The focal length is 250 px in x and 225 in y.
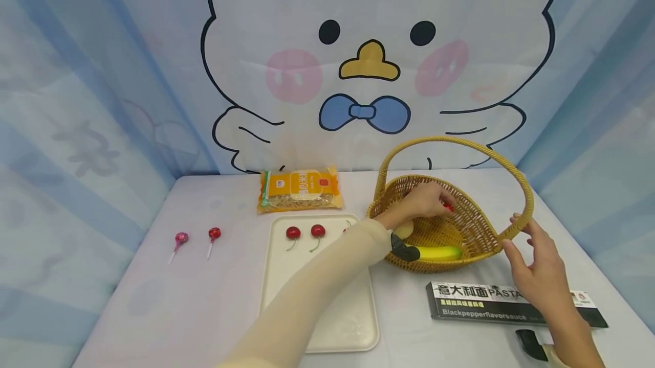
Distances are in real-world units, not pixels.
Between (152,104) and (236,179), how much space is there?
10.64 inches

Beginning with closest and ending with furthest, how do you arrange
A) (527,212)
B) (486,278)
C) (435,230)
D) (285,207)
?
(527,212) → (486,278) → (435,230) → (285,207)

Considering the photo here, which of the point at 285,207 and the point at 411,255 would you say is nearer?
the point at 411,255

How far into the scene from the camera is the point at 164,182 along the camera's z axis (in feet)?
2.180

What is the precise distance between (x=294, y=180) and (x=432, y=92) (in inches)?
15.45

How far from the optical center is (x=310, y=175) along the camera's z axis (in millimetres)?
678

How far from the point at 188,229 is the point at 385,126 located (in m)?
0.546

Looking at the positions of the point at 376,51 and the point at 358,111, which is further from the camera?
the point at 358,111

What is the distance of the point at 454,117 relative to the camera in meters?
0.612

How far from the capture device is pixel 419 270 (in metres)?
0.496

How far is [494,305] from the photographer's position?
0.444 metres

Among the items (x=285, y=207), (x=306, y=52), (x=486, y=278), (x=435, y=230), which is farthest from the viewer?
(x=285, y=207)

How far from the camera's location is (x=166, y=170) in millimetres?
676

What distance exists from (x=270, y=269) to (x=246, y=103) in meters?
0.400

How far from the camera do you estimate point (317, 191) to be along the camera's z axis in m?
0.641

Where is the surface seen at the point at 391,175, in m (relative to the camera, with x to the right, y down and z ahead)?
(0.197, -0.036, 0.743)

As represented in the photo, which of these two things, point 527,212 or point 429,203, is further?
point 429,203

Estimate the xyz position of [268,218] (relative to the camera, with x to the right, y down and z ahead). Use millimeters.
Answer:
(-142, 89, 616)

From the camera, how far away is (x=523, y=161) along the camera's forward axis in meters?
0.692

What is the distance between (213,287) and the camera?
0.490m

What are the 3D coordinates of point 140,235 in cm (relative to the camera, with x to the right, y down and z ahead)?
(-42.4, 12.5, 57.0)

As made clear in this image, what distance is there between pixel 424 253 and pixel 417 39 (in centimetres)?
44.1

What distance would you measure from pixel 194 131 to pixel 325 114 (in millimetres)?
335
